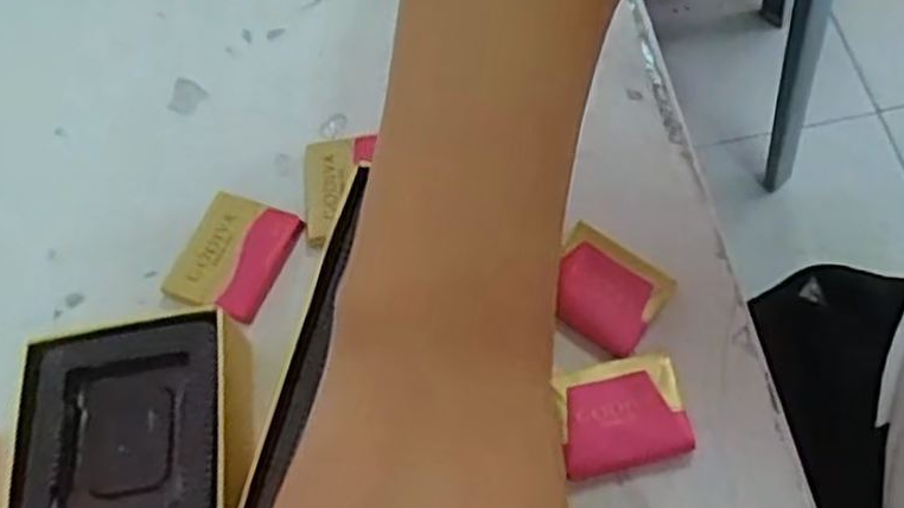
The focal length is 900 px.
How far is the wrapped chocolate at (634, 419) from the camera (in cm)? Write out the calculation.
Edges: (563, 450), (690, 420)
Physical span ≈ 4.0 cm
Span in the image = √((690 - 563)² + (450 - 420)²) = 130 px
Depth = focal length · physical span / span in the image = 900 · 4.0 / 130 = 27.7 cm
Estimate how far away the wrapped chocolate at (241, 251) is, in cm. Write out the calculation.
Edges: (257, 201), (198, 309)
Physical span ≈ 4.1 cm
Span in the image = √((257 - 198)² + (309 - 201)²) = 123 px
Depth = focal length · physical span / span in the image = 900 · 4.1 / 123 = 30.0 cm
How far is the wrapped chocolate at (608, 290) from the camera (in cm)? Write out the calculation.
Edges: (566, 240), (666, 303)
Physical span ≈ 3.8 cm
Span in the image = √((666 - 566)² + (303 - 240)²) = 118 px
Depth = focal length · physical span / span in the image = 900 · 3.8 / 118 = 29.0 cm
